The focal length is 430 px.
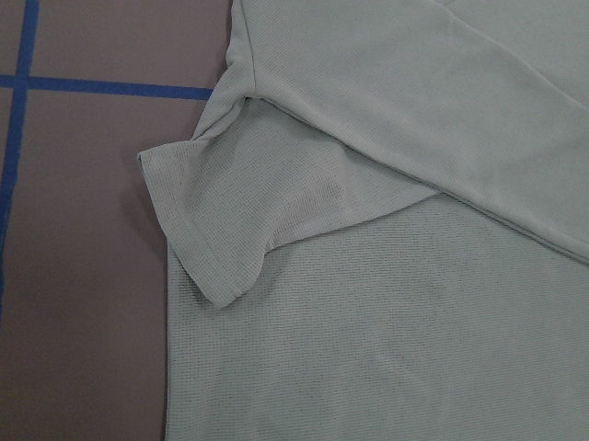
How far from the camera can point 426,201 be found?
34.2cm

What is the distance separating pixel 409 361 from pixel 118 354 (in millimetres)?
202

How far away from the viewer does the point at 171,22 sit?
0.34 meters

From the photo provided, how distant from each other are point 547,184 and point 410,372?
0.20 meters

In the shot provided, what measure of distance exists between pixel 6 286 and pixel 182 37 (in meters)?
0.22

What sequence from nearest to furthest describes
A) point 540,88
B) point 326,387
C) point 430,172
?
point 326,387 → point 430,172 → point 540,88

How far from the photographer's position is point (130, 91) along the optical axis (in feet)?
1.04

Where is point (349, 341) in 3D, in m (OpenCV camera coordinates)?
(0.039, 0.084, 0.305)

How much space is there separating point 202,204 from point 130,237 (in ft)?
0.18

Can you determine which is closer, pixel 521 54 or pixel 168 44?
pixel 168 44

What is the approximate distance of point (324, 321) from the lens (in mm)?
304

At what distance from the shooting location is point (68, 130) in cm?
30.4

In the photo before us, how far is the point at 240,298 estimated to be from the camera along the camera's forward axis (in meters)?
0.30

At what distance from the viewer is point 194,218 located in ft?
0.98

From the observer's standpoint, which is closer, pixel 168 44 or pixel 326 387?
pixel 326 387

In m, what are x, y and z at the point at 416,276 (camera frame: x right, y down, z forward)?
(0.092, 0.040, 0.326)

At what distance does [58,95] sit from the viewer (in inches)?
12.12

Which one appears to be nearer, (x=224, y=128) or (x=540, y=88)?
(x=224, y=128)

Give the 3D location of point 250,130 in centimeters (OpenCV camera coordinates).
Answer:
(-3.4, -7.2, 33.1)

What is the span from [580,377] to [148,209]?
35.5 cm

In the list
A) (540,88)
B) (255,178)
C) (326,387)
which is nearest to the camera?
(326,387)

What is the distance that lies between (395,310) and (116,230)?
208 mm

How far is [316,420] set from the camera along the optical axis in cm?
29.1
